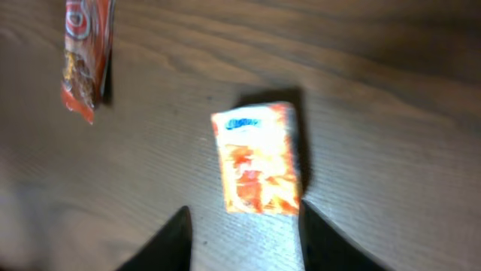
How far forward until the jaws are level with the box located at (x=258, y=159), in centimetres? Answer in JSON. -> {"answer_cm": 7.1}
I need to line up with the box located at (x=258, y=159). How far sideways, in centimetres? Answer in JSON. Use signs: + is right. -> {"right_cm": 1.3}
